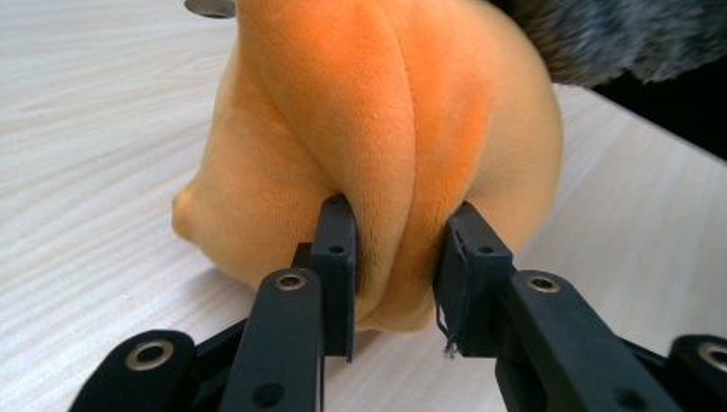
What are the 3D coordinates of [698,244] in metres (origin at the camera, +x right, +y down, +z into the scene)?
(0.228, 0.027, 0.255)

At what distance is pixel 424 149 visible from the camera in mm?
90

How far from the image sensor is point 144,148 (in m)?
0.204

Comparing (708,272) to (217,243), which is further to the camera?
(708,272)

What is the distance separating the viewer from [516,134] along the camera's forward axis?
0.333ft

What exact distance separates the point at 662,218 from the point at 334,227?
285 millimetres

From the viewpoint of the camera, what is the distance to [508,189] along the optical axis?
0.368 ft

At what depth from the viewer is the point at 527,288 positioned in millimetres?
68

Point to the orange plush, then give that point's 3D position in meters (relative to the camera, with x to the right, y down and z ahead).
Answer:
(402, 154), at (0.009, -0.012, 0.087)

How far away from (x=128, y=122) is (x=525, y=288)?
0.752ft

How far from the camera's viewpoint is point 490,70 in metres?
0.110

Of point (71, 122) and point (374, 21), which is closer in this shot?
point (374, 21)

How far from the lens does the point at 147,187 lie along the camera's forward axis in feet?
0.613

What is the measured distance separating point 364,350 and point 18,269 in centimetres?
14.1

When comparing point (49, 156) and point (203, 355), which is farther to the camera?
point (49, 156)

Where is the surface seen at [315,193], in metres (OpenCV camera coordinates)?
(-0.013, -0.003, 0.101)

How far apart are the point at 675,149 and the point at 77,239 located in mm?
457

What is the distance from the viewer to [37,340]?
0.132 meters
